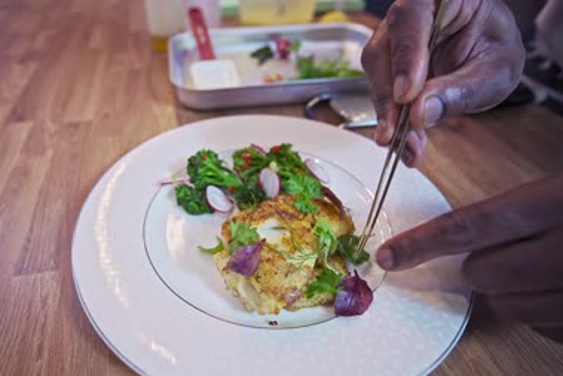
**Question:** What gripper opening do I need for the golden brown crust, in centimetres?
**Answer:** I'd estimate 9.1 centimeters.

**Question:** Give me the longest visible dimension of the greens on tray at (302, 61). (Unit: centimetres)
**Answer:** close to 14.4 centimeters

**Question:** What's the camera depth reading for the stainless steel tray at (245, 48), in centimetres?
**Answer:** That's 60.5 centimeters.

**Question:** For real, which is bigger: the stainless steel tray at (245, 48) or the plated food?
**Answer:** That's the stainless steel tray.

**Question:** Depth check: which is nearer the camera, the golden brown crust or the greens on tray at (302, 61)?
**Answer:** That's the golden brown crust.

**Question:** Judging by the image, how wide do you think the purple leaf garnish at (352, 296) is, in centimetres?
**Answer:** That'd be about 2.7 centimeters.

